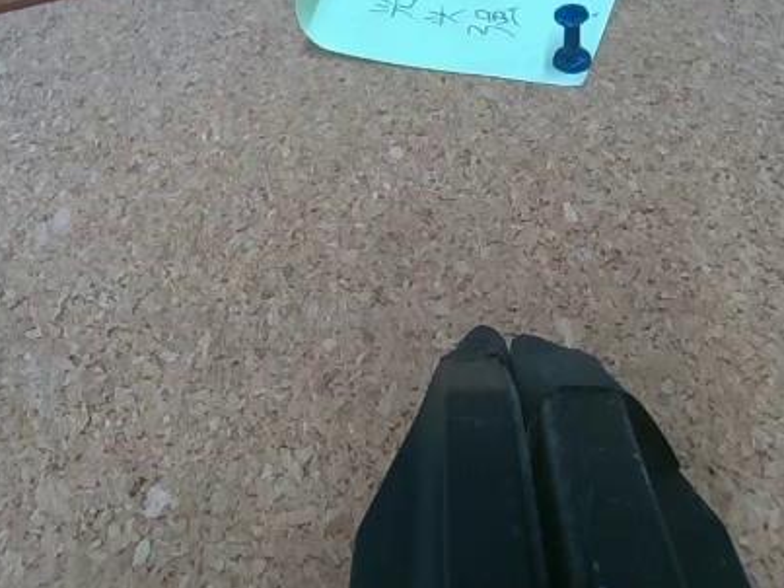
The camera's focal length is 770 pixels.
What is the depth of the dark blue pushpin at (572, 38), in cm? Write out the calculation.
Actual span ≈ 1.4 cm
Endpoints: (572, 4), (572, 73)
Span in the image = 73 - 4 = 69 px
Depth = focal length · actual span / span in the image = 770 · 1.4 / 69 = 15.6 cm
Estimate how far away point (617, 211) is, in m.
0.131
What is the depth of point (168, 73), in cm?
17.6
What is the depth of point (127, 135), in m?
0.161
